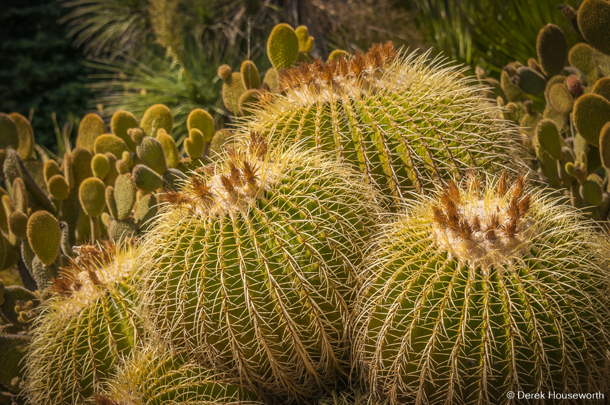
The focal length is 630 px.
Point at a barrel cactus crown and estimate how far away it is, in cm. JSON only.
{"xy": [390, 118], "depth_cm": 102.4}
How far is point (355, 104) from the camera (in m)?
1.062
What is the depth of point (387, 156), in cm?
102.3
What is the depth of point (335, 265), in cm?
91.0
